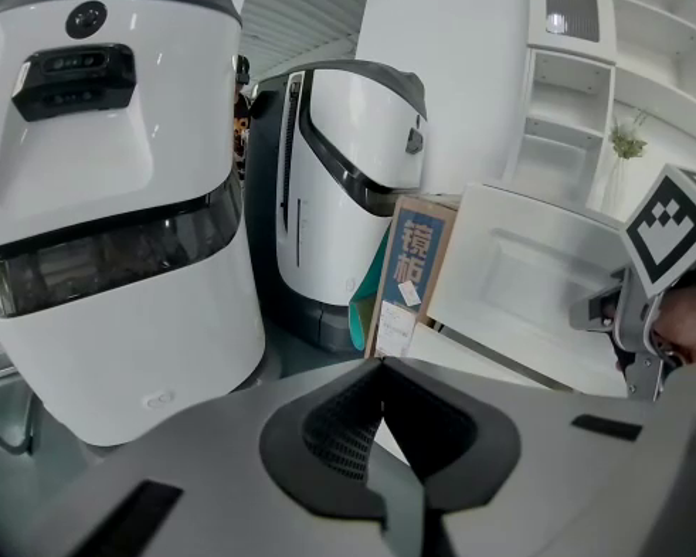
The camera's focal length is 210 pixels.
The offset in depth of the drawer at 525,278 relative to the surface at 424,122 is -457 millimetres.
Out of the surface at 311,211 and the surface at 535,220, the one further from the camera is the surface at 311,211.
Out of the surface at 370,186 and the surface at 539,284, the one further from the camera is the surface at 370,186.
